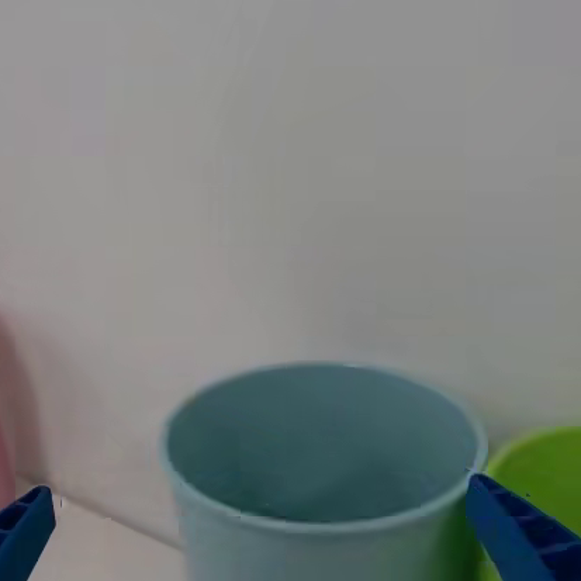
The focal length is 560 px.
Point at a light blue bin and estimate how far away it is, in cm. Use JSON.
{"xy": [325, 550], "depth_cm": 21.6}
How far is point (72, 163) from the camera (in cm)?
43.1
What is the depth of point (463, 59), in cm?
27.4
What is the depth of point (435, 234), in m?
0.31
